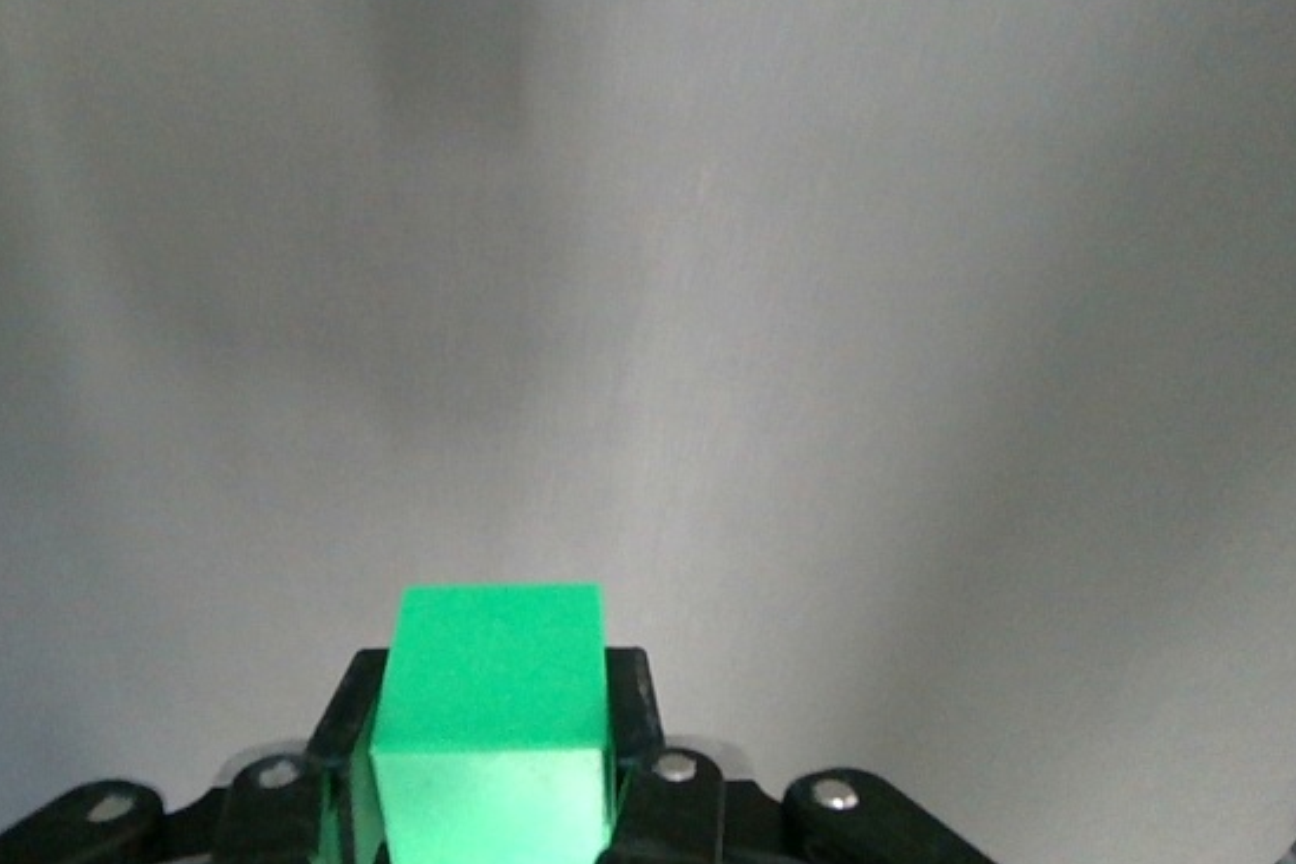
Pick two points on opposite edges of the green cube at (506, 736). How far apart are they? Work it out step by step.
Actual size ≈ 3.4 cm
Endpoints: (371, 741), (607, 734)
Size in pixels = √((607 - 371)² + (741 - 734)²) = 236 px
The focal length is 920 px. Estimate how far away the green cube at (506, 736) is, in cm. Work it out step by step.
Distance = focal length · actual size / size in pixels = 920 · 3.4 / 236 = 13.3 cm
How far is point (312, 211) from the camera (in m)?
0.252
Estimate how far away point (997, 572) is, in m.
0.315
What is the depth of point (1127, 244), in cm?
24.8
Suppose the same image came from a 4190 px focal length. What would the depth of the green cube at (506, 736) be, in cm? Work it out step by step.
Distance = focal length · actual size / size in pixels = 4190 · 3.4 / 236 = 60.4 cm
